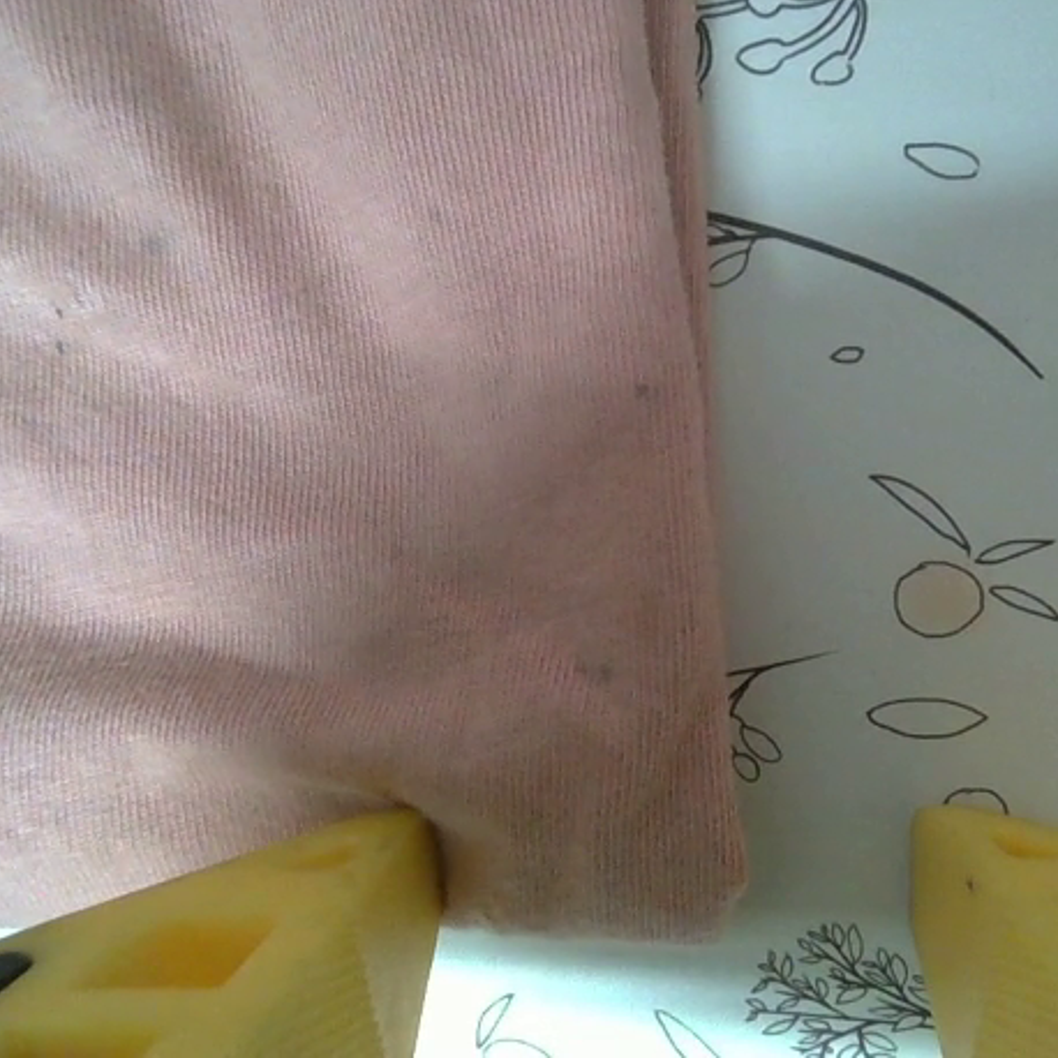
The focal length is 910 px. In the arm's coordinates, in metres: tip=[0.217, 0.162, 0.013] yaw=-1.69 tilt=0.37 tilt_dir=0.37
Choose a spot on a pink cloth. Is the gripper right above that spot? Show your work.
Pink cloth: pixel (315, 456)
Going straight down, the gripper lands at: (674, 846)
Offset right in the picture ≈ -0.035 m
Offset up in the picture ≈ 0.040 m
Picture right, in the arm's axes = (cos(yaw), sin(yaw)) = (cos(-1.69), sin(-1.69)) = (-0.119, -0.993)
Picture up, in the arm's axes = (-sin(yaw), cos(yaw)) = (0.993, -0.119)
Move = offset right · picture right + offset up · picture up = -0.035 · (-0.119, -0.993) + 0.040 · (0.993, -0.119) = (0.044, 0.030) m
New position = tip + move = (0.217, 0.162) + (0.044, 0.030) = (0.261, 0.192) m
Distance to move = √(0.044² + 0.030²) = 0.053 m
Lined up (within 0.02 m)? 0.053 ≥ 0.02, so no
